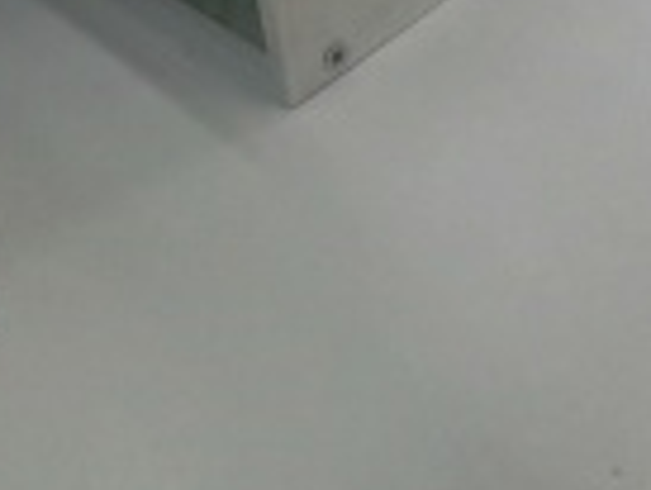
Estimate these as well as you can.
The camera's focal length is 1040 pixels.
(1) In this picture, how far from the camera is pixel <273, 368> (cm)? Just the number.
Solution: 21.3
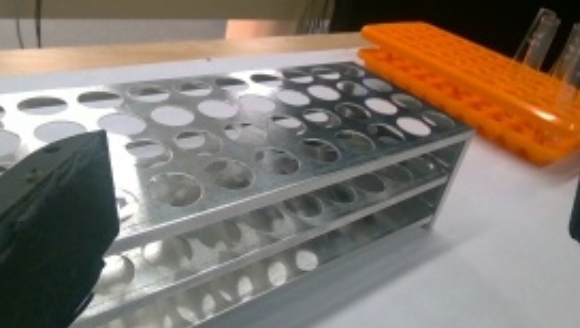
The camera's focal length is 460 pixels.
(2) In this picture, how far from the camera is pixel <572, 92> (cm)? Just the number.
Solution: 42.7
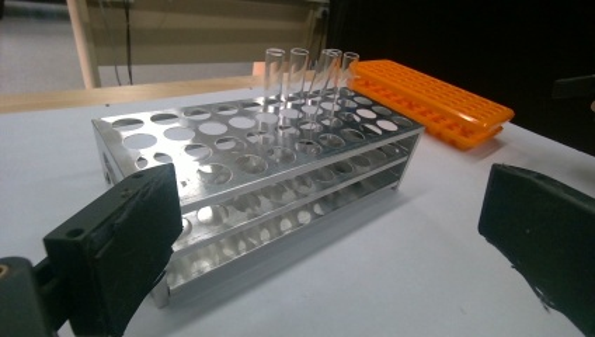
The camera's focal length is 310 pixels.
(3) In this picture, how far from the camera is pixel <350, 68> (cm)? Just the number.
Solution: 30.4
